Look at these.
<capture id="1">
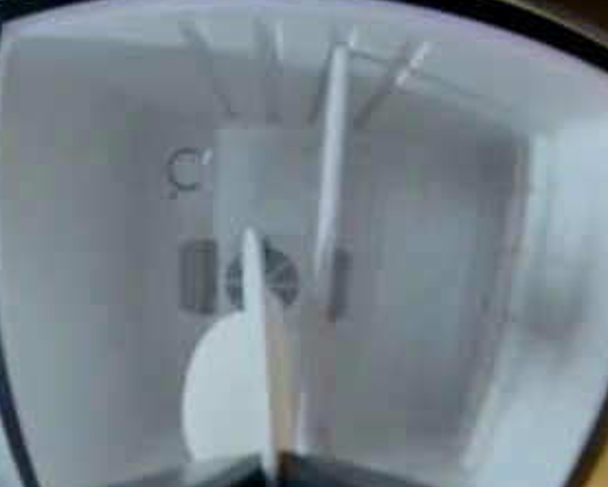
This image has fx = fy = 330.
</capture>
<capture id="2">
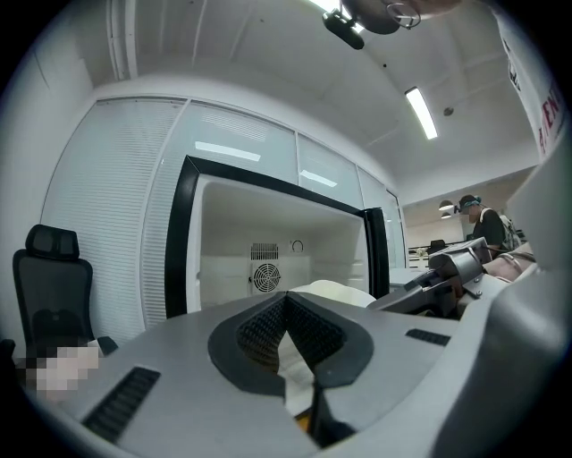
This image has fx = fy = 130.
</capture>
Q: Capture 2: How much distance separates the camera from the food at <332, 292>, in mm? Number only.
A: 164
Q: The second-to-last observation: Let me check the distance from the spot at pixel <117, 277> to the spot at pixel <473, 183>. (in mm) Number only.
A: 384
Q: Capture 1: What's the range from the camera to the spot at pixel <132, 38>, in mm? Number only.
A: 156
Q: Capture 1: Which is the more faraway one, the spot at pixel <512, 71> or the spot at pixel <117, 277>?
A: spot at pixel <117, 277>
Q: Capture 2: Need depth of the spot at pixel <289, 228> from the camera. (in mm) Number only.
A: 375
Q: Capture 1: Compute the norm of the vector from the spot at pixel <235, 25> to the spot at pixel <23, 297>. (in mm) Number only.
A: 199
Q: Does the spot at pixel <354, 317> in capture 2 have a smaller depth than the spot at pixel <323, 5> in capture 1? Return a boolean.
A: True
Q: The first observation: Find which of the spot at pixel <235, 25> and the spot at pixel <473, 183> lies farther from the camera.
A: spot at pixel <473, 183>
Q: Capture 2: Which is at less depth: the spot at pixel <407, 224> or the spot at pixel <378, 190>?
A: spot at pixel <378, 190>
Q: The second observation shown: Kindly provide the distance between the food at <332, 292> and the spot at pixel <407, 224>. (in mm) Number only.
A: 4041
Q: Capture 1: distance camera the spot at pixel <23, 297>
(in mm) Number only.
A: 160
